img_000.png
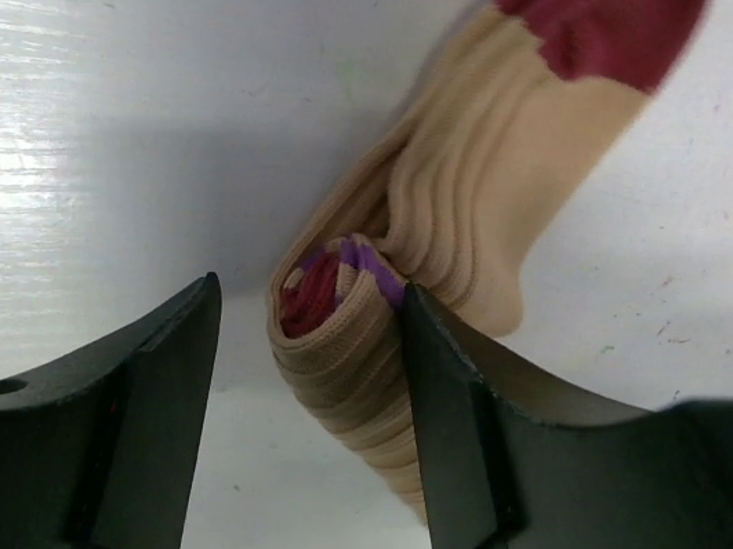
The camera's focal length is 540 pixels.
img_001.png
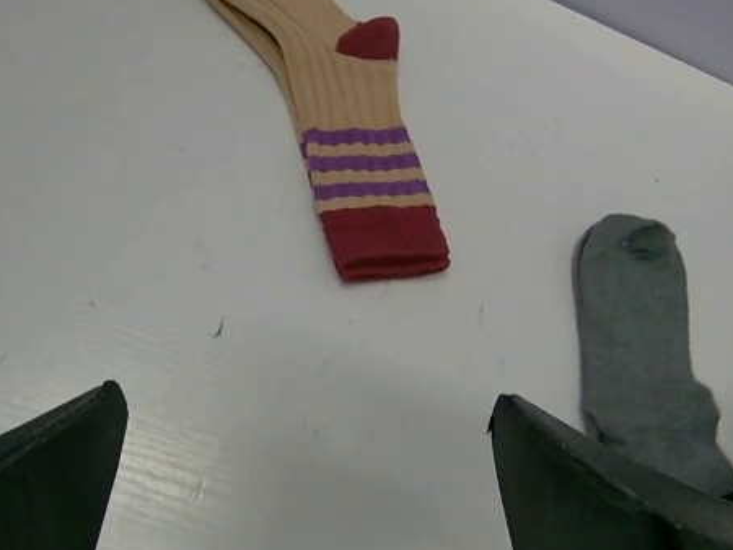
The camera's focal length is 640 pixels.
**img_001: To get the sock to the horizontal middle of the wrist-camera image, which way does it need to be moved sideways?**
Left.

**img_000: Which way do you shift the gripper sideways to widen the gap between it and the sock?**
Left.

